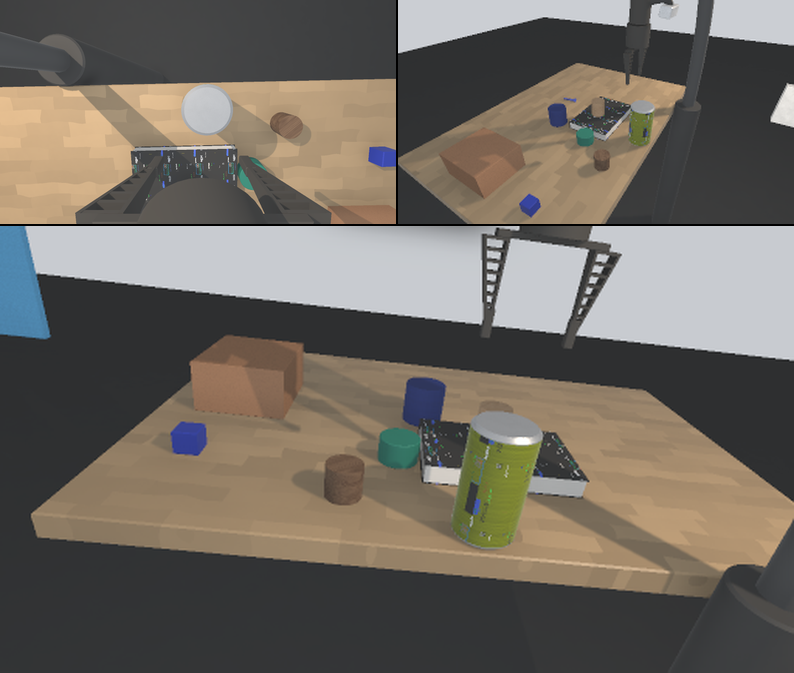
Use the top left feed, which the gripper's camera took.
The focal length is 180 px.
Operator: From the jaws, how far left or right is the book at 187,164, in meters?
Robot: 0.024 meters to the left
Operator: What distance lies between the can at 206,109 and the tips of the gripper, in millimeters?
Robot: roughly 77 millimeters
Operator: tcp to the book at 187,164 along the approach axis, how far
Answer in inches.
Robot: roughly 6.5 inches
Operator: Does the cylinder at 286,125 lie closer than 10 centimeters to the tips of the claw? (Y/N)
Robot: N
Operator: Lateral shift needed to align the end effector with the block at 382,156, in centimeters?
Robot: 33.2 centimeters to the right
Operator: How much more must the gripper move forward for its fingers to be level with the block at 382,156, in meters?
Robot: roughly 0.167 meters
